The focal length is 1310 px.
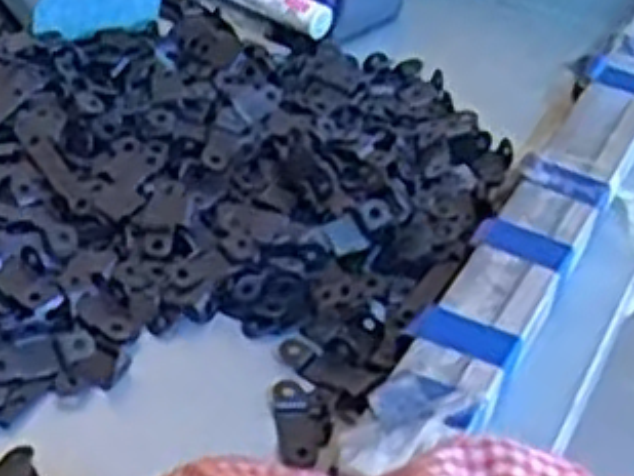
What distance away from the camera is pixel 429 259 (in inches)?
18.43

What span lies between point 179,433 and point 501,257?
0.422ft

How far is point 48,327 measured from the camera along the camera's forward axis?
0.415 metres

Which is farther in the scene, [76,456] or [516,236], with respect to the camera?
[516,236]

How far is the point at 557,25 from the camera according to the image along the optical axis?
2.054 feet

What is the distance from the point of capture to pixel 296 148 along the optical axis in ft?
1.631

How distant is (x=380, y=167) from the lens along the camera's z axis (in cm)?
49.8

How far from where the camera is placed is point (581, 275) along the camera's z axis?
1.552 feet

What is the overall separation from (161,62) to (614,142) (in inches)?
7.34

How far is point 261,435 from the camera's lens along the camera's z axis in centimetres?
40.5

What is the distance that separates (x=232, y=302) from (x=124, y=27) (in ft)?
0.592

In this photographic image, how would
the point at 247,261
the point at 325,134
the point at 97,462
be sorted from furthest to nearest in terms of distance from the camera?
the point at 325,134
the point at 247,261
the point at 97,462

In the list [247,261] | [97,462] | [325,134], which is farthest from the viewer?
[325,134]

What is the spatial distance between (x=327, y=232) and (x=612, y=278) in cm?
10.4

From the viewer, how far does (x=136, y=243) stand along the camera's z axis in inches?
17.79

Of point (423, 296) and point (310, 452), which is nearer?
point (310, 452)

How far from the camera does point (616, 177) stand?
516 mm

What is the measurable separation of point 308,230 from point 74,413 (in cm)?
11.0

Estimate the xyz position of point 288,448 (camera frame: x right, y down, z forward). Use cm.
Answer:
(-0.9, 6.4, 39.9)

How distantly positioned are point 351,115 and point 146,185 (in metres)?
0.099

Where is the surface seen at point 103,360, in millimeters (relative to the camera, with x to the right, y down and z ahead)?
(-68, 39, 412)

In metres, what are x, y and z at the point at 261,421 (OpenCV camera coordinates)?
(-0.017, 0.057, 0.407)

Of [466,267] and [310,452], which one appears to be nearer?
[310,452]
